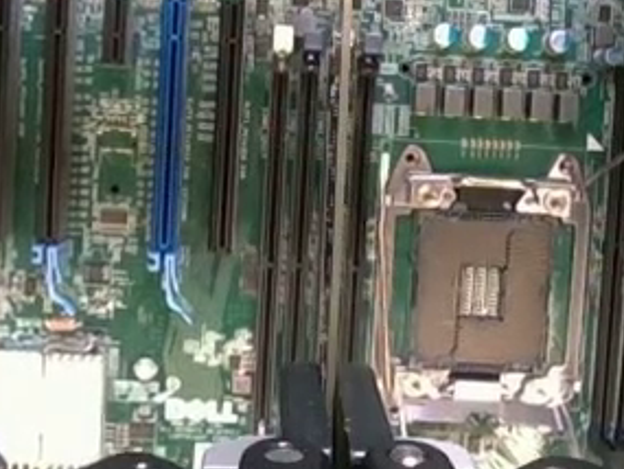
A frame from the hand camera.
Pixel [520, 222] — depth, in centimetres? ~31.9 cm
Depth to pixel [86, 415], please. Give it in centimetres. ~31.3 cm
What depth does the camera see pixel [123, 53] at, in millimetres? ~291 mm
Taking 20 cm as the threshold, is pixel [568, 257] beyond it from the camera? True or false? true
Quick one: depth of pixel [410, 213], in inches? ~12.4 in
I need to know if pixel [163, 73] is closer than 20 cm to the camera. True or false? false
